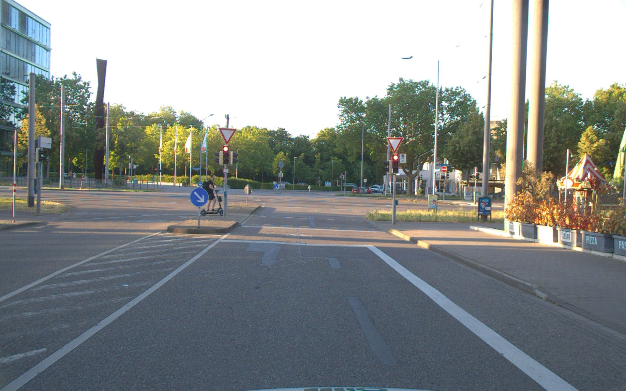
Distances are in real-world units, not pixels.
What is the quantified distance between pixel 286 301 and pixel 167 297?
1.67 metres

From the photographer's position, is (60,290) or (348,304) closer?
(348,304)

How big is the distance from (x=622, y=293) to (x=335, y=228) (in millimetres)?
13987

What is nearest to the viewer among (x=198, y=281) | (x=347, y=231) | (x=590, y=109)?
(x=198, y=281)

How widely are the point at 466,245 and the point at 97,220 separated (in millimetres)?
16106

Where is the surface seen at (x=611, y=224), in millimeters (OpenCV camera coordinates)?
(6814, 713, 12243)

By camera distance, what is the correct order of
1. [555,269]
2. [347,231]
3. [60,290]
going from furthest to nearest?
[347,231] > [555,269] > [60,290]

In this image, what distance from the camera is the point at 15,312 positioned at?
20.7 ft

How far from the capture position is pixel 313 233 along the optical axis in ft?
61.1

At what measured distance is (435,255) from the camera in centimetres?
1303

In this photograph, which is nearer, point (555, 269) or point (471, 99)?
point (555, 269)

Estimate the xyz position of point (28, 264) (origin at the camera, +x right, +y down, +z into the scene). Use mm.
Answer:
(-5638, 1342, 10262)

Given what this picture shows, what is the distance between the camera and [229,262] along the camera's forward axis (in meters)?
10.8

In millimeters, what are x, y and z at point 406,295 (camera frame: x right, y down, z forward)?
(1314, 1472, 7876)

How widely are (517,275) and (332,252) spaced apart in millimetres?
4767

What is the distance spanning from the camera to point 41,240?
1472cm

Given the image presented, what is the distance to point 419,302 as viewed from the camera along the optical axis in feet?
24.3

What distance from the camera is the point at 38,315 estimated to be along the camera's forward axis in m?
6.21

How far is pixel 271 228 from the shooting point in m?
19.9

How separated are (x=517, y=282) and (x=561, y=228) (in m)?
6.33

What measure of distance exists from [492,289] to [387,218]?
1847 cm

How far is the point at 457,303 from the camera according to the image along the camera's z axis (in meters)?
7.36

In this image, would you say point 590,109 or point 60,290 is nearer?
point 60,290
